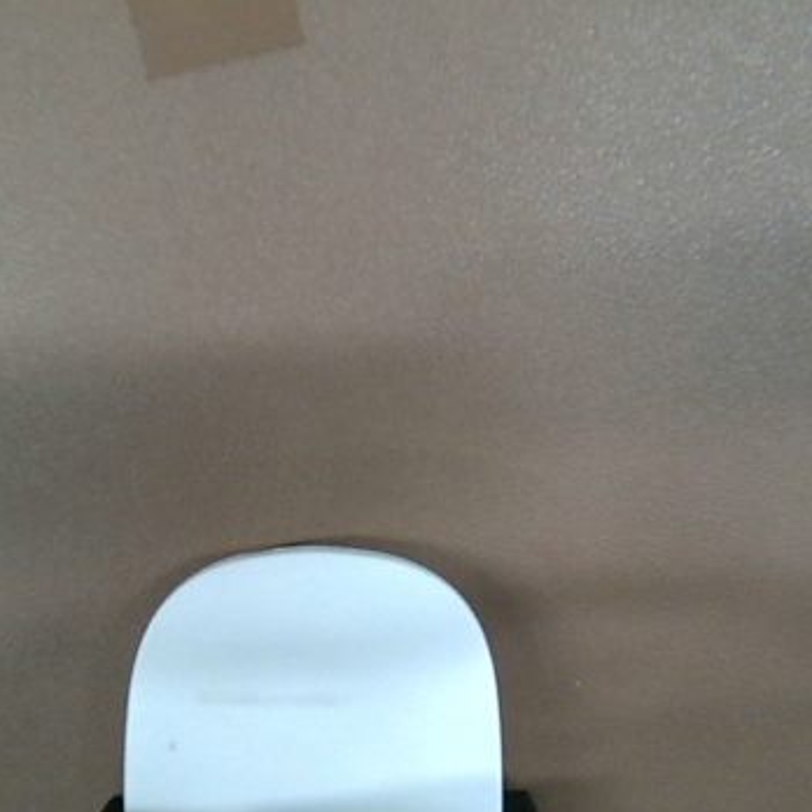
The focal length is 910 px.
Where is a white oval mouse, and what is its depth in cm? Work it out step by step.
Position in the image: (311, 757)
Edges: (124, 794), (500, 794)
Size in the image = 500 − 124 = 376 px
Real size ≈ 6.0 cm
Depth = focal length × real size ÷ size in the image = 910 × 6.0 ÷ 376 = 14.5 cm
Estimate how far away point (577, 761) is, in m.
0.15
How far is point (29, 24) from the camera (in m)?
0.13
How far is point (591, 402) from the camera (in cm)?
13.9
